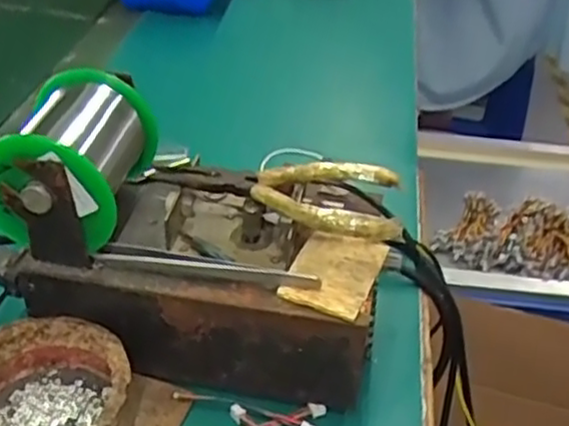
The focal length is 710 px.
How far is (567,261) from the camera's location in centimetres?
108.2

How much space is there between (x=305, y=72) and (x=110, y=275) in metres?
0.759

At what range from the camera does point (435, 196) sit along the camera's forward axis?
4.516 feet

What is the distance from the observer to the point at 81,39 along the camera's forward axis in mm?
748

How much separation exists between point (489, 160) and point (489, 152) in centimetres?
1.9

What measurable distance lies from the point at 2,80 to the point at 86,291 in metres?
0.369

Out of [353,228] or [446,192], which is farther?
[446,192]

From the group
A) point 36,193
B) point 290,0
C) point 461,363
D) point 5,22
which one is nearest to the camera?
point 36,193

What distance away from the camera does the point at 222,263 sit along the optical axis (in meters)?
0.356

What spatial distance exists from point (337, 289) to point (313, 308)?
0.018 m

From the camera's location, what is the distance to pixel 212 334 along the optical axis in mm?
360

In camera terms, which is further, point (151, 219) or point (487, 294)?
point (487, 294)

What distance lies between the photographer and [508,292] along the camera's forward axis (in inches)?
40.36

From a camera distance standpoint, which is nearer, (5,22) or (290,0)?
(5,22)

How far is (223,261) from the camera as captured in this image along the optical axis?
1.172 feet

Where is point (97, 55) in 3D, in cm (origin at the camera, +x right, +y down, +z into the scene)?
(-19.0, -16.0, 71.9)

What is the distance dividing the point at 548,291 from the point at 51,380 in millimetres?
826

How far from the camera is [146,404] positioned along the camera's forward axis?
1.225 feet

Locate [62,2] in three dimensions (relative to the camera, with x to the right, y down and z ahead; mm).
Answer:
(-327, -310, 1041)

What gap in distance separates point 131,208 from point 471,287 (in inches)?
28.06

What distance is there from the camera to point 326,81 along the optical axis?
3.573 ft

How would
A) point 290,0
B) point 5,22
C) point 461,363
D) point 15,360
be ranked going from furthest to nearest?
1. point 290,0
2. point 5,22
3. point 461,363
4. point 15,360

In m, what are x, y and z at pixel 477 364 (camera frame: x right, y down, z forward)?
(0.283, 0.223, 1.049)
